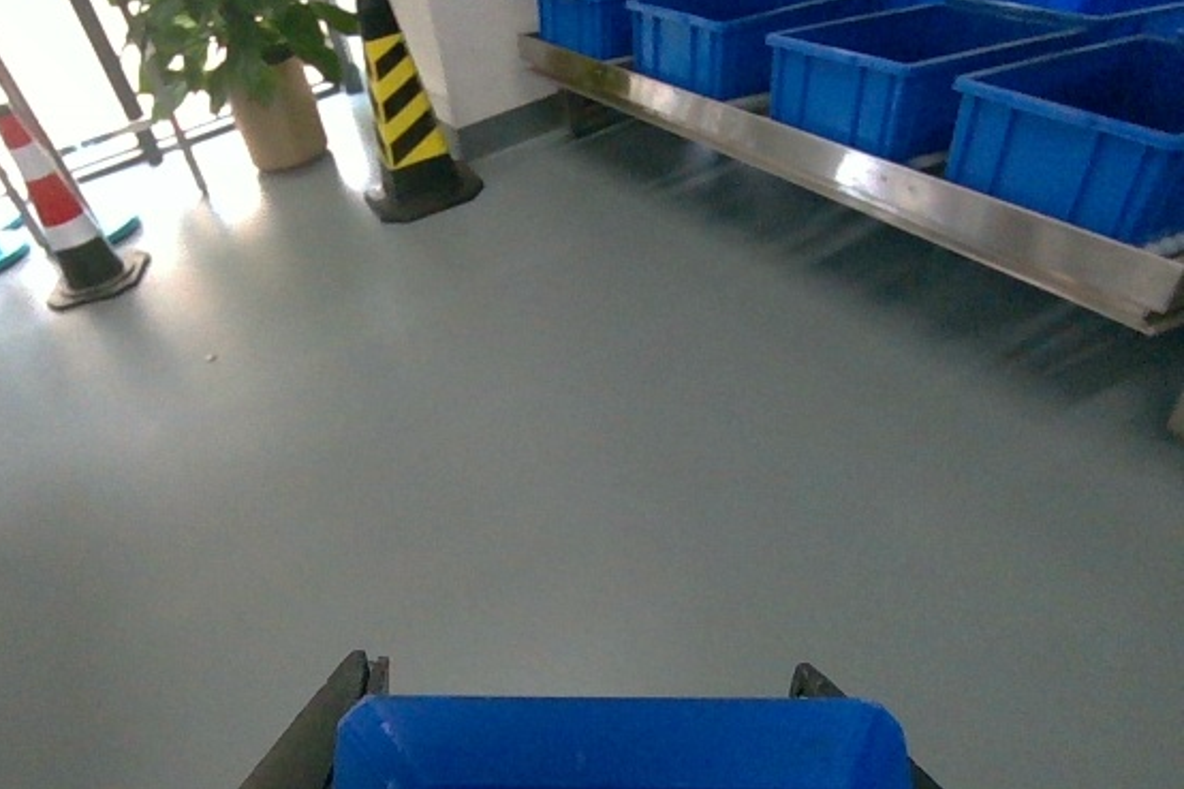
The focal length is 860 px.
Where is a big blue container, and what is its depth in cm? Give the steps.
Position in the image: (702, 33)
Endpoints: (635, 58), (876, 9)
Span in pixels = √((876 − 635)² + (58 − 9)²) = 246 px
Real span ≈ 56.4 cm
Distance from the camera = focal length × real span ÷ span in pixels = 860 × 56.4 ÷ 246 = 197.2 cm
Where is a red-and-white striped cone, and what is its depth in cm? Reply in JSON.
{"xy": [56, 212], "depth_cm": 248.1}
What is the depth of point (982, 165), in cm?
138.9
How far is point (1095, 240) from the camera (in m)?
1.233
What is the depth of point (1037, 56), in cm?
156.6
